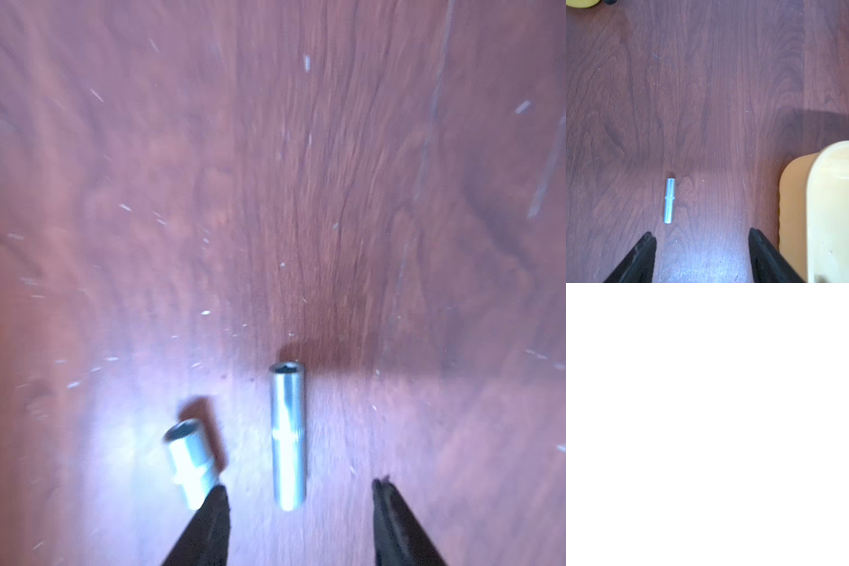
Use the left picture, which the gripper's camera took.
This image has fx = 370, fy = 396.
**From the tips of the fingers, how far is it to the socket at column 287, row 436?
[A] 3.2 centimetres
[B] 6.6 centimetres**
[A] 3.2 centimetres

